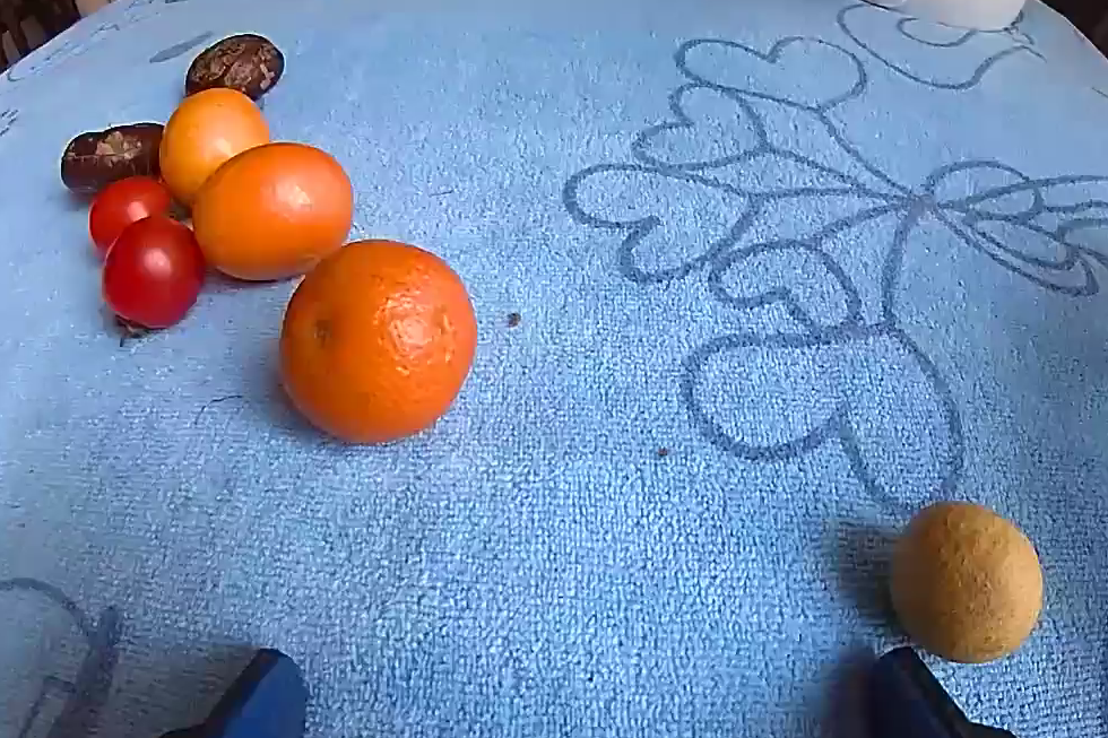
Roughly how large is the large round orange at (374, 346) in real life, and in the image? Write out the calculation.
Physical span ~ 3.7 cm
Endpoints: (344, 438), (409, 245)
Apparent span = sqrt((409 - 344)**2 + (438 - 245)**2) = 204 px
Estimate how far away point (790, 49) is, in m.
0.230
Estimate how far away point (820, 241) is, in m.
0.164
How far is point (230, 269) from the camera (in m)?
0.150
